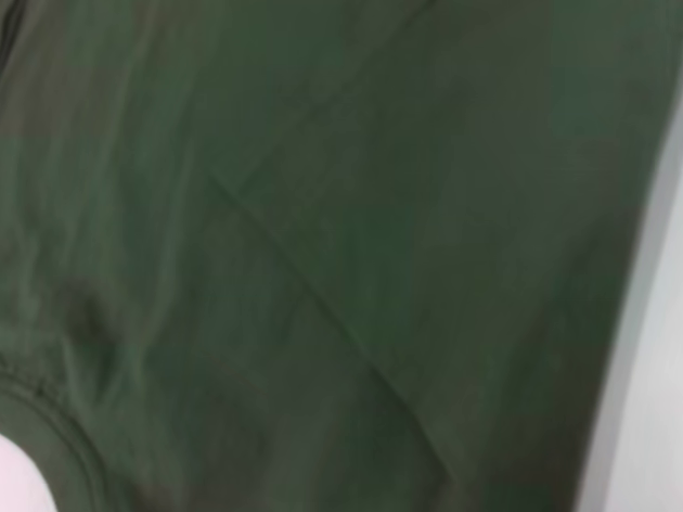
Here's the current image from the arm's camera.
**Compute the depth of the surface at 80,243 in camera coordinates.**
Looks like 0.323 metres.

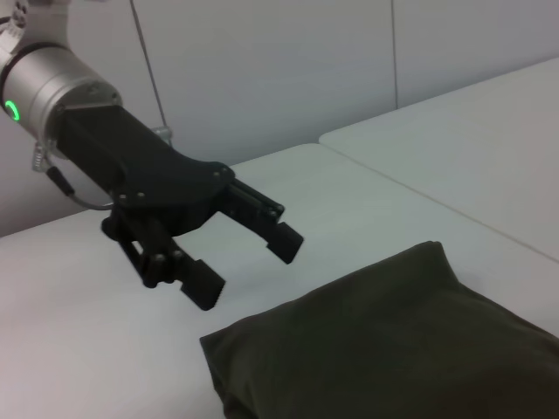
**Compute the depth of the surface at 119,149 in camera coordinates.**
Looks like 0.322 metres.

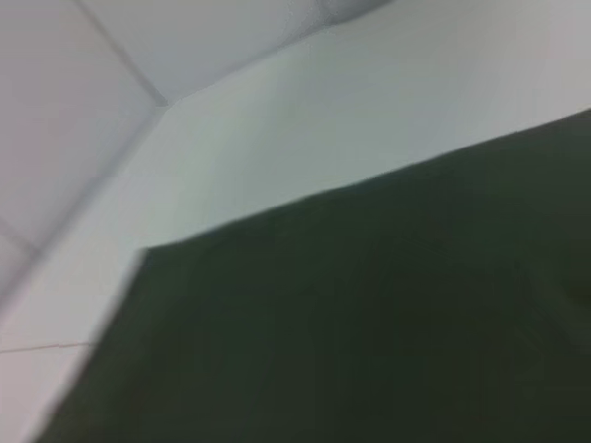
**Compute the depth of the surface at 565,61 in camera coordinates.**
Looks like 0.501 metres.

